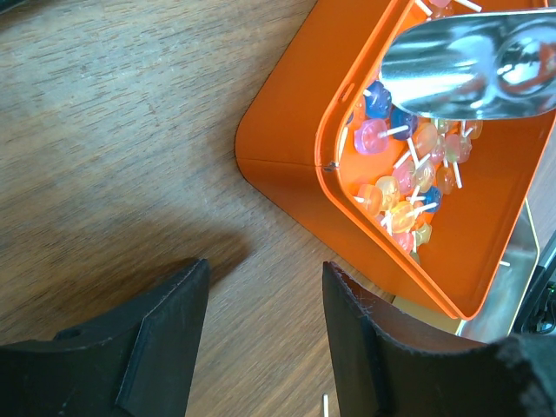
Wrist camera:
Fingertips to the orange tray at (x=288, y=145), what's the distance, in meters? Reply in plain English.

The gap from the gripper tips to the orange tray at (x=288, y=145) is around 0.057 m.

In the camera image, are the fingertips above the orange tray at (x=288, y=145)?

No.

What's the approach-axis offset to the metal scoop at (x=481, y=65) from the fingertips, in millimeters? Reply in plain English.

In the pointing direction, the distance still to close between the jaws and the metal scoop at (x=481, y=65) is 79 mm.

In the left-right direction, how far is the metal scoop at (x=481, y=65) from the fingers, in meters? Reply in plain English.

Seen from the wrist camera, the metal scoop at (x=481, y=65) is offset from the fingertips by 0.105 m right.

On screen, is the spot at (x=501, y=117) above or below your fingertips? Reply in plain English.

In the image, the spot at (x=501, y=117) is above the fingertips.

